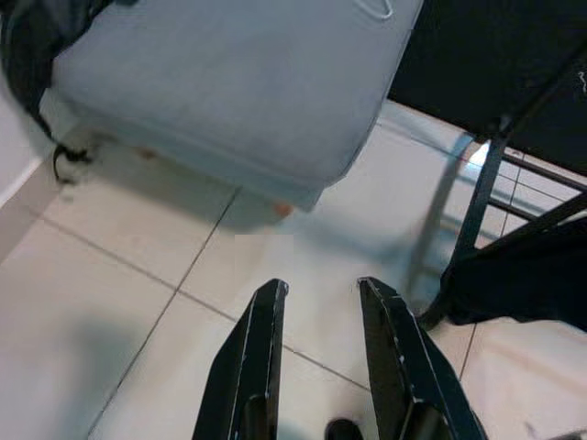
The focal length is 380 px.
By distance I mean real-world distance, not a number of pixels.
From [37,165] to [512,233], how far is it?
0.865 meters

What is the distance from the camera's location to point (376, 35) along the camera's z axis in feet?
1.795

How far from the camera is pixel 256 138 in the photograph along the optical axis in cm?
48.0

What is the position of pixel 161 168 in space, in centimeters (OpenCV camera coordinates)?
(-31.3, -12.1, 86.5)

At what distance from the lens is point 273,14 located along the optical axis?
0.539 m

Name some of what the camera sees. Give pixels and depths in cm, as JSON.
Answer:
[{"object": "tiled floor", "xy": [138, 303], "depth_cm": 74.1}]

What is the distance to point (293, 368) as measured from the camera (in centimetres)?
70.8

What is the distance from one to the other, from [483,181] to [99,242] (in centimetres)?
80.4

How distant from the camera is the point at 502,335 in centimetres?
75.9

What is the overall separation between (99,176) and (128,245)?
189 mm

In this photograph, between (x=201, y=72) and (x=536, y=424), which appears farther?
(x=536, y=424)

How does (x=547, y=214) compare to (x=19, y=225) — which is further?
(x=19, y=225)

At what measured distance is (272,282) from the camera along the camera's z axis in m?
0.105

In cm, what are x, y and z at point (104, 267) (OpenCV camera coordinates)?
(-39.7, 9.9, 76.6)

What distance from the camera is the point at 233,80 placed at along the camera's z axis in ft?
1.618

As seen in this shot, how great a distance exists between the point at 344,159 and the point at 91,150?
0.658m

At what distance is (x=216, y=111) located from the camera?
48.2 cm
